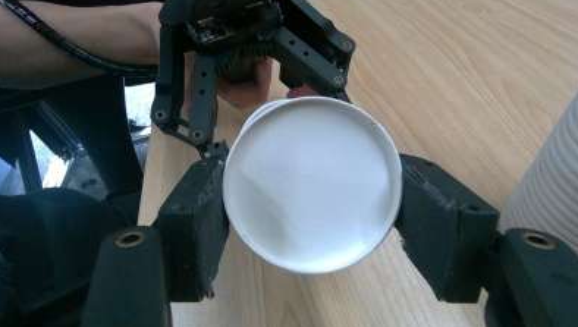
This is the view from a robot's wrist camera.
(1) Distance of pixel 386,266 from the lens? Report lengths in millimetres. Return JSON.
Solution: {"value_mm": 193}
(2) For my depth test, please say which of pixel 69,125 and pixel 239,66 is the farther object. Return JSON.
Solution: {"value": "pixel 69,125"}
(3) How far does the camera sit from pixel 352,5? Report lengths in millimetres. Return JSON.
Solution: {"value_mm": 441}
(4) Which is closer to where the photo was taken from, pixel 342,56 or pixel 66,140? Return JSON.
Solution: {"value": "pixel 342,56"}
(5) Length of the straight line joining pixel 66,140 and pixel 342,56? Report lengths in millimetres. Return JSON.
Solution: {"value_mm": 1382}
